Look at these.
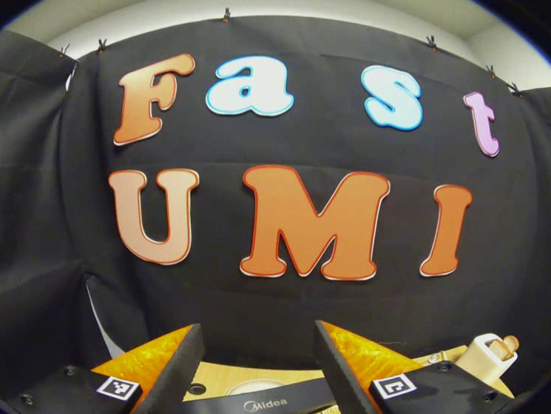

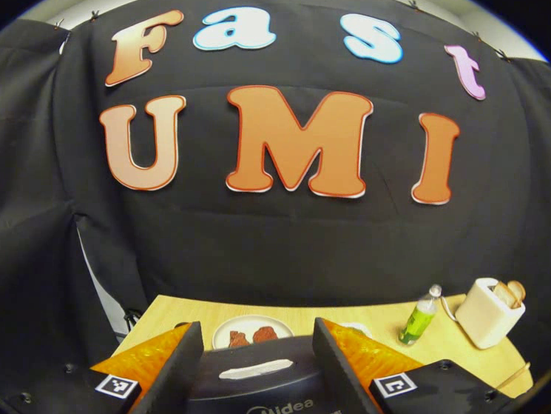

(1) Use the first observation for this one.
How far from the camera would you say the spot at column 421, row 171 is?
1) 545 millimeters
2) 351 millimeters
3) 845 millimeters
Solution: 1
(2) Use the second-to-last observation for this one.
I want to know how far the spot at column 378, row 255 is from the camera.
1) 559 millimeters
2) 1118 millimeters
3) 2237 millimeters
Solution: 1
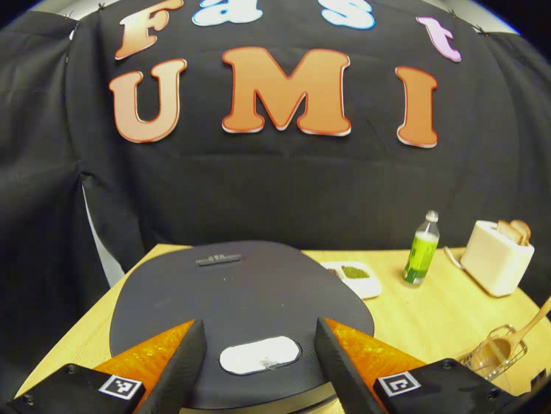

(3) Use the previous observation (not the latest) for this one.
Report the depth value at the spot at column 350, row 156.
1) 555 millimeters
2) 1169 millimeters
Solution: 1
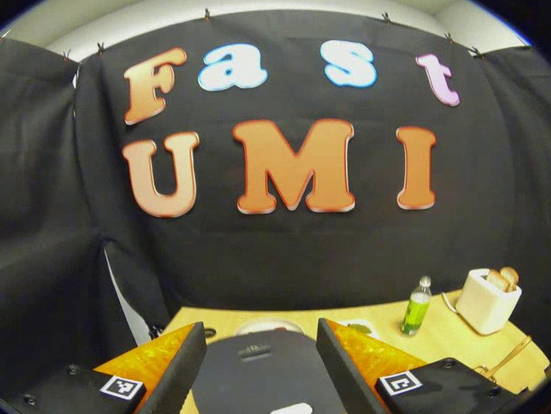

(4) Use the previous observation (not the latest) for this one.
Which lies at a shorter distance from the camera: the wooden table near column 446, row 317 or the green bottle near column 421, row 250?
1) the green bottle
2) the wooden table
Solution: 2
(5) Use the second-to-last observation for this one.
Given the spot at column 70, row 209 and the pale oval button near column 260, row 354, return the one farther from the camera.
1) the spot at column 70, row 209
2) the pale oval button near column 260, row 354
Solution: 1
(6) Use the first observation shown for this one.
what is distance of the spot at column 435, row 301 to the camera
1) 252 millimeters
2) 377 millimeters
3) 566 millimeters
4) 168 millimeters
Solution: 3
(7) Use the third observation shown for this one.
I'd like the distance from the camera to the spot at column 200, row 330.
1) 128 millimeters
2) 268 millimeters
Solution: 1
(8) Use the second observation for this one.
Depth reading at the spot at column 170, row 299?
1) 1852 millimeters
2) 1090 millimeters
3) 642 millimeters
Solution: 3
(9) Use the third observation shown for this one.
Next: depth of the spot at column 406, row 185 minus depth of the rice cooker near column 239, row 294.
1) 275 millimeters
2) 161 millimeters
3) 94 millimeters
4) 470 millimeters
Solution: 4
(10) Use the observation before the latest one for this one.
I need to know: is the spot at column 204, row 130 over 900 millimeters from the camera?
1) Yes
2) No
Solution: 2
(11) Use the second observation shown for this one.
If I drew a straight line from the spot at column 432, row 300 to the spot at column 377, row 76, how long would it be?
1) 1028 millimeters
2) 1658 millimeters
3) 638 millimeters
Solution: 3
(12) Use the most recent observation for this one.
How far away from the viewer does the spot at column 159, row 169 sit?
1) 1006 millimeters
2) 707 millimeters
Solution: 2
